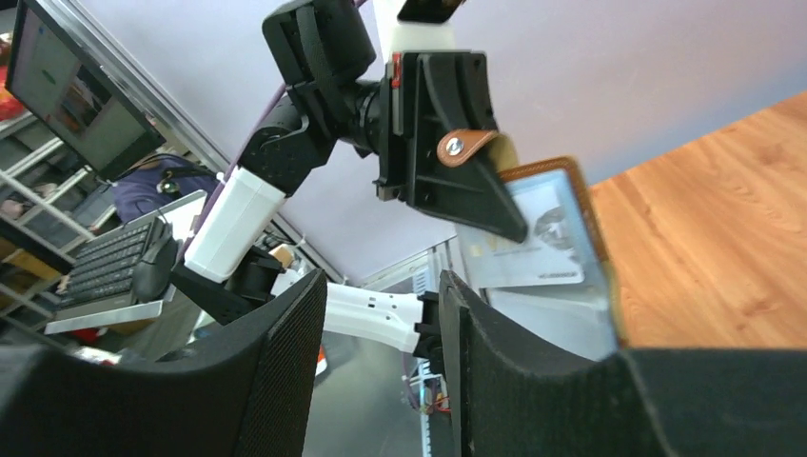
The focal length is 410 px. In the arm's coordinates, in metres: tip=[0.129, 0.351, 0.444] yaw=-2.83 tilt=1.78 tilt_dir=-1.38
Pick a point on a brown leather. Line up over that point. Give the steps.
Brown leather: at (478, 138)
Where the gripper would land: below the image
Error right in the image ≈ 0.046 m
Error up in the image ≈ 0.111 m
Image right, in the arm's axes = (cos(yaw), sin(yaw)) = (cos(-2.83), sin(-2.83)) = (-0.952, -0.307)
Image up, in the arm's axes = (-sin(yaw), cos(yaw)) = (0.307, -0.952)
Move = error right * image right + error up * image up = 0.046 * (-0.952, -0.307) + 0.111 * (0.307, -0.952) = (-0.010, -0.120) m
New position = tip + move = (0.129, 0.351) + (-0.010, -0.120) = (0.119, 0.231) m
Distance to move = sqrt((-0.010)^2 + (-0.120)^2) = 0.120 m
Lined up to begin with (within 0.02 m)? 0.120 >= 0.02, so no
